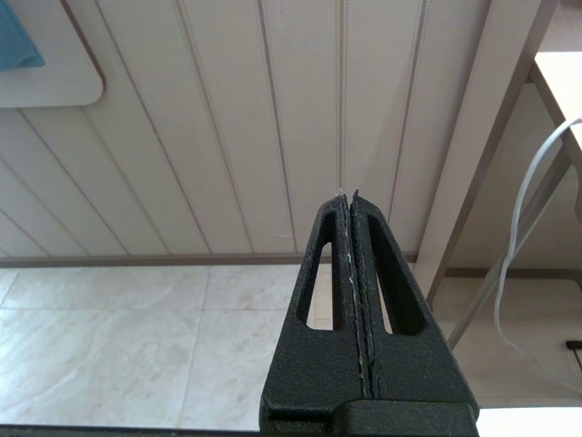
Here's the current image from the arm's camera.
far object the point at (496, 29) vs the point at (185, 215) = The point at (185, 215).
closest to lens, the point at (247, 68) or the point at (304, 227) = The point at (247, 68).
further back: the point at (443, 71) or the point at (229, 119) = The point at (229, 119).
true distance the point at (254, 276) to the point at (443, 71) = 67.3 cm.
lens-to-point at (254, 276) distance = 105.2 cm.
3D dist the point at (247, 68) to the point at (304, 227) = 43.1 cm.
